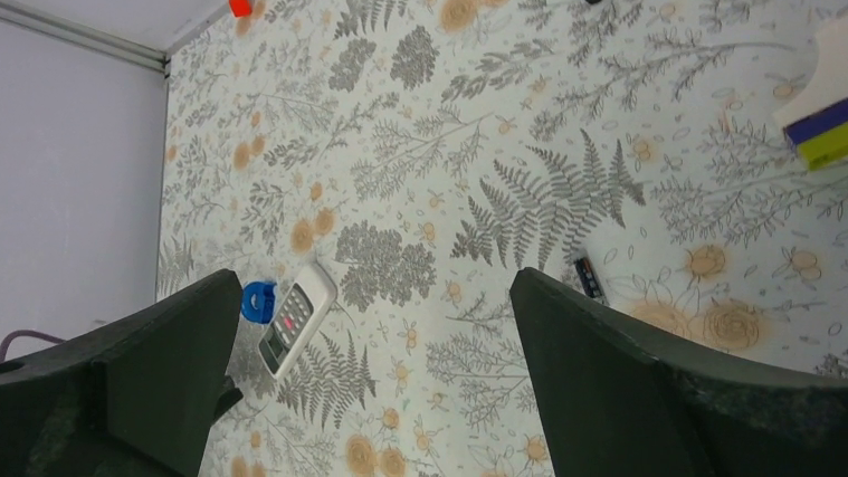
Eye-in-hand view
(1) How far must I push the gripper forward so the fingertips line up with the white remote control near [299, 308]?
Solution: 175 mm more.
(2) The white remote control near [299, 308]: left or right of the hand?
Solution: Looks like left.
